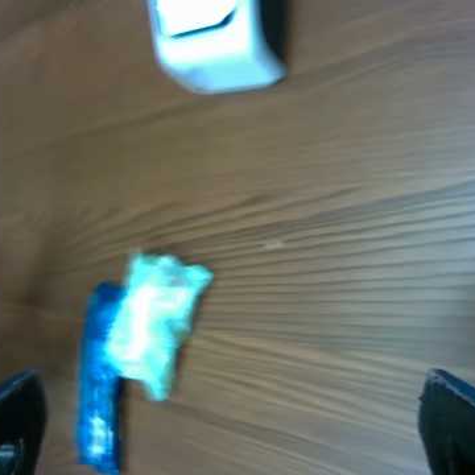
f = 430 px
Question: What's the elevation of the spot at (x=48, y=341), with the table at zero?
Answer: 0 millimeters

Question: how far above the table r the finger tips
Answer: 230 millimeters

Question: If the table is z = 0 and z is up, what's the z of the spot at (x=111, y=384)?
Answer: 23 millimeters

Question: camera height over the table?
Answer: 308 millimeters

